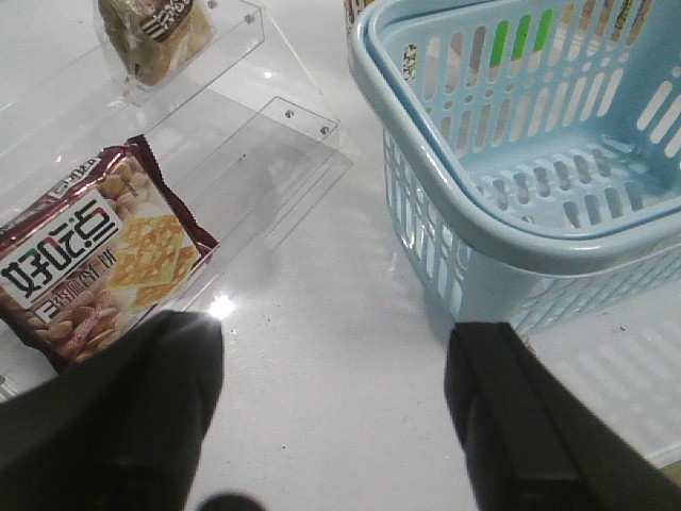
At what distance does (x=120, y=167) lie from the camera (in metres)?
0.352

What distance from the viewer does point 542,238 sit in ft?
0.776

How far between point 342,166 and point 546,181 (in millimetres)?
194

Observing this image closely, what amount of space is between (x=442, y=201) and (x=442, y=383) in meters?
0.181

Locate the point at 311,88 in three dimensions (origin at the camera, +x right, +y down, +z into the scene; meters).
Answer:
(-0.034, -0.161, 0.590)

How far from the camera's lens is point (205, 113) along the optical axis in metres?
0.567

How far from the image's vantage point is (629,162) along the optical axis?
502mm

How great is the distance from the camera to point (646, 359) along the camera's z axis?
39.5 centimetres

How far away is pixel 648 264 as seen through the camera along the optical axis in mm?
356

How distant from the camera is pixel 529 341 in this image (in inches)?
15.91

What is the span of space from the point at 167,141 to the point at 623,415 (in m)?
0.472

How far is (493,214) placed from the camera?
24.5 centimetres

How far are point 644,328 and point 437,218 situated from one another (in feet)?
0.679

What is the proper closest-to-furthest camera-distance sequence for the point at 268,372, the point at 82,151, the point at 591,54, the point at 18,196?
the point at 268,372, the point at 591,54, the point at 18,196, the point at 82,151

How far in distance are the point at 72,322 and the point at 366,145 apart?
31.2 centimetres

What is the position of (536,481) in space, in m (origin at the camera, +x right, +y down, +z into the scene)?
(0.026, 0.033, 0.070)

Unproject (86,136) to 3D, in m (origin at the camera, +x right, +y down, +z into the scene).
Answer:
(-0.262, -0.098, 0.541)

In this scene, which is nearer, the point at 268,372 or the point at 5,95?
the point at 268,372

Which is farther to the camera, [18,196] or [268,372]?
[18,196]

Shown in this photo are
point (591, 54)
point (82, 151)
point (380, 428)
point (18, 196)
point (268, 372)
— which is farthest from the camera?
point (82, 151)

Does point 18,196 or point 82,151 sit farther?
point 82,151

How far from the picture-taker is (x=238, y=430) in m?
0.369

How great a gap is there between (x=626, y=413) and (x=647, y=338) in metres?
0.067
